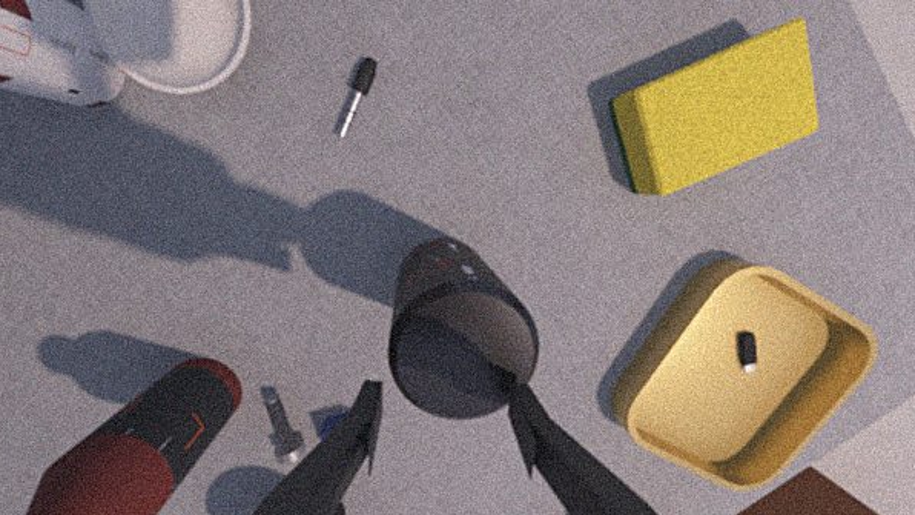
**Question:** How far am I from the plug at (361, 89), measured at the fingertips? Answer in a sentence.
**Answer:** It measures 18.8 cm.

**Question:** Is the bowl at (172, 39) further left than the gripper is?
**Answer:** yes

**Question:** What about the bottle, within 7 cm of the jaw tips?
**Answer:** no

